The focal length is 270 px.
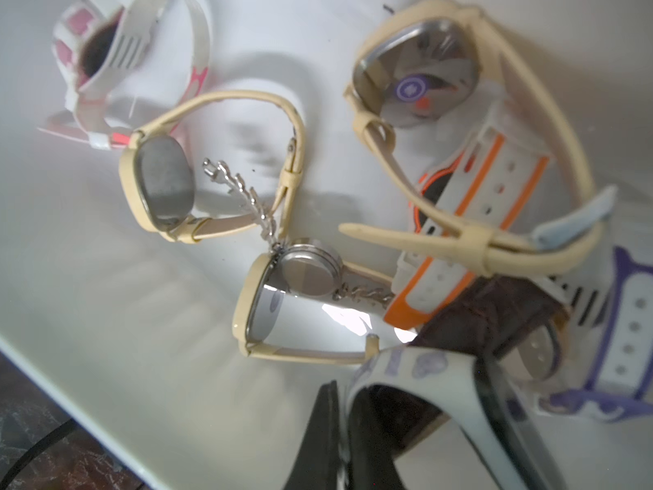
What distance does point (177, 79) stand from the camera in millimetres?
118

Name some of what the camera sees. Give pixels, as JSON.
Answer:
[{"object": "white watch", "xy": [417, 364]}]

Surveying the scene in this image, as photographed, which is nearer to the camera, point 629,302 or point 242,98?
point 629,302

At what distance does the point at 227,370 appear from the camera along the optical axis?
0.123 metres

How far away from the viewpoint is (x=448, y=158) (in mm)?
95

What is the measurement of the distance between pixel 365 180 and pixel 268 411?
0.102 meters

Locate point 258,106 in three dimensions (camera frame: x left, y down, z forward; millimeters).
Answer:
(27, -52, 112)

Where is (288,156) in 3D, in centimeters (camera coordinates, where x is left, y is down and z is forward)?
(1.4, -3.2, 10.5)

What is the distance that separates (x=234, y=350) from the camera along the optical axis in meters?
0.129

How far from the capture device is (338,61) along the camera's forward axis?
9.9 centimetres

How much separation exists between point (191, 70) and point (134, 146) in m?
0.036

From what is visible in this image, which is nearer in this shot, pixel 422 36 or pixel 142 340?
pixel 422 36

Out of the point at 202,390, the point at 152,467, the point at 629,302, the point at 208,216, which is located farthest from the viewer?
the point at 208,216

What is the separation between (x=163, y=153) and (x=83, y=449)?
25.9 centimetres

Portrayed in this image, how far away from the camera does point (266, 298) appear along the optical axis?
109 millimetres

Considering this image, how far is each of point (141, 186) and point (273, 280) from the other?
0.186 ft

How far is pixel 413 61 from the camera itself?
75 millimetres

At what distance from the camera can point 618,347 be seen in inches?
2.61
